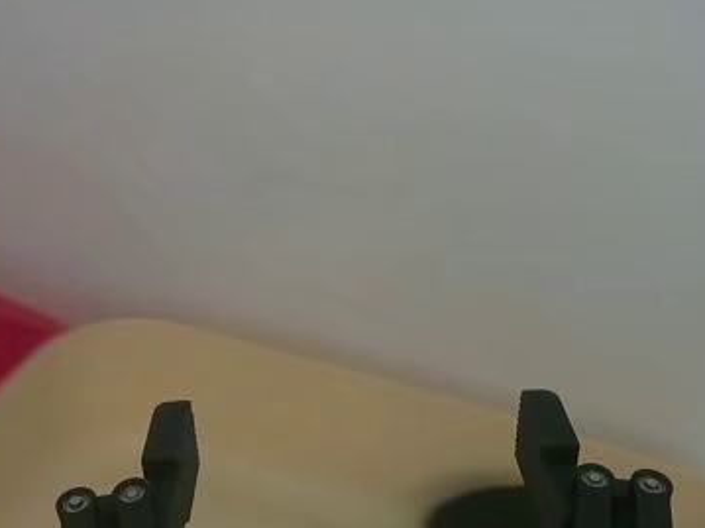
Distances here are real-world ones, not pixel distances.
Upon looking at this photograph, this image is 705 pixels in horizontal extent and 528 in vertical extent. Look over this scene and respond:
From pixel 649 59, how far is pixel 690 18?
22mm

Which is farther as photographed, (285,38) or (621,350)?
(621,350)

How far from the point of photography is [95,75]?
38.6cm

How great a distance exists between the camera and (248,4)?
1.155 ft

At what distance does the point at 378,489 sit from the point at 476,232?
5.82 inches

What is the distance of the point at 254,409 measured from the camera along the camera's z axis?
1.340 ft

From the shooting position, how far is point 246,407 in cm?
40.9

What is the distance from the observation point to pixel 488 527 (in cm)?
39.5

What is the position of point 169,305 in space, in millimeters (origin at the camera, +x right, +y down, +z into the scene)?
(-105, 24, 443)

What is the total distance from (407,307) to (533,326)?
0.065 meters

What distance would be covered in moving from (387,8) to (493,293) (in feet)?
0.492

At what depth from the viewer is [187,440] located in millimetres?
159

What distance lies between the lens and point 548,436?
0.158m

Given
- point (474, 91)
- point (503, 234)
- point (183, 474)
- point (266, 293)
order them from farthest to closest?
point (266, 293) > point (503, 234) > point (474, 91) > point (183, 474)

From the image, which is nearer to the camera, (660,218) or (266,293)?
(660,218)

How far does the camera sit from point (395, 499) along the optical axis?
0.418m

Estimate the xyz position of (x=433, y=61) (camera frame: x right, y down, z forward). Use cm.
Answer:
(3.6, -9.1, 34.7)

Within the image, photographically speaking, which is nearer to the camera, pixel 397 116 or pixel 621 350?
pixel 397 116

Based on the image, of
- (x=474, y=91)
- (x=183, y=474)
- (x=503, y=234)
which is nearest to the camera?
(x=183, y=474)

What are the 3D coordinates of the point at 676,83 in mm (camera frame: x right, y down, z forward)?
(137, -77, 331)

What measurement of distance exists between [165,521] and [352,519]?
0.937 ft

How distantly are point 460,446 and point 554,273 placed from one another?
0.327 feet

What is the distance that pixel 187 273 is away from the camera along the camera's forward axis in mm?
431
